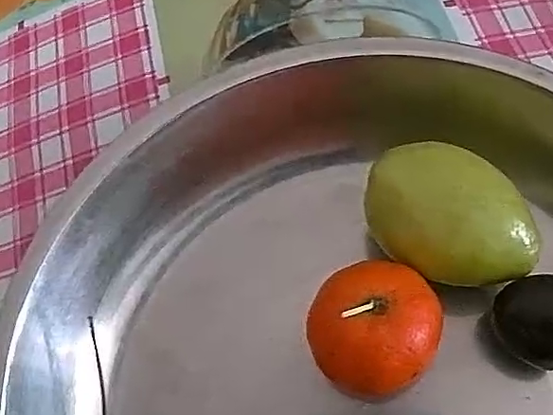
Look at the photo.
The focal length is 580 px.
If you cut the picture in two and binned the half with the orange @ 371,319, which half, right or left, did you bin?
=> right
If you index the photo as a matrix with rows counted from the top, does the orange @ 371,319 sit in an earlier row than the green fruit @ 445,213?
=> no
